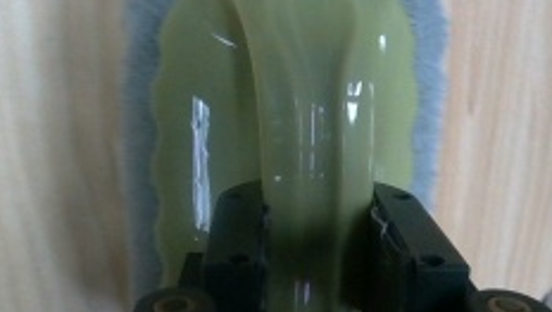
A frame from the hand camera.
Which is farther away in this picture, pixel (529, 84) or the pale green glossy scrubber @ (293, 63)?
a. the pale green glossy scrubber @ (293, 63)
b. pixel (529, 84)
b
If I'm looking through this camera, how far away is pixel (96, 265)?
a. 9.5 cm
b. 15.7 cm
b
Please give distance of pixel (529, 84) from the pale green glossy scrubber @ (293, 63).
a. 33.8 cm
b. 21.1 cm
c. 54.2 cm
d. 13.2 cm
b
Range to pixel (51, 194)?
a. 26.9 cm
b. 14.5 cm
b
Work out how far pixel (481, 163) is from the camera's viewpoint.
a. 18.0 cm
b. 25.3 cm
b
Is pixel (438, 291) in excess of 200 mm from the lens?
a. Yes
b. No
b
